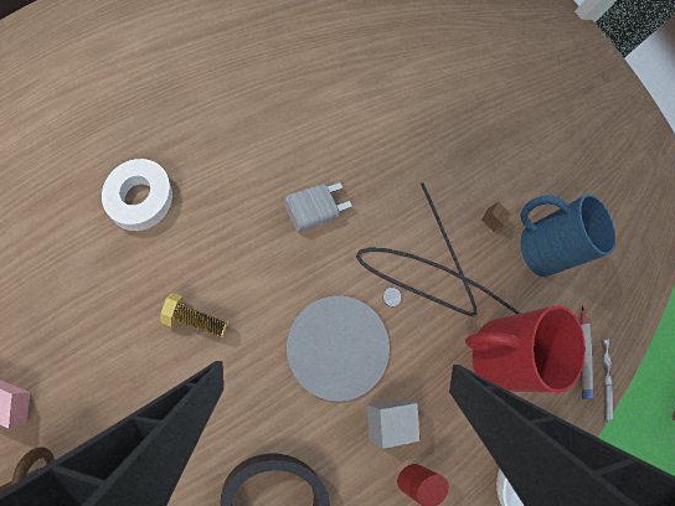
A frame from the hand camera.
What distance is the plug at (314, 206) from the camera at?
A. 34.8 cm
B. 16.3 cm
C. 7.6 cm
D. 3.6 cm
A. 34.8 cm

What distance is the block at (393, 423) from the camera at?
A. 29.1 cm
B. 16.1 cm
A. 29.1 cm

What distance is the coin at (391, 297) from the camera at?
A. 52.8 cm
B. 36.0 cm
B. 36.0 cm

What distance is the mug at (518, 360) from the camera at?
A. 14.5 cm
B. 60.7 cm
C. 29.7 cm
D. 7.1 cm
C. 29.7 cm

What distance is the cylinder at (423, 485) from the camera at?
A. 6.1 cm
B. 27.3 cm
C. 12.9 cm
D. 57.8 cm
B. 27.3 cm

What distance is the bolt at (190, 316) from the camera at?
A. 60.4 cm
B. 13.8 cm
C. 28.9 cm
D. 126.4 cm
C. 28.9 cm

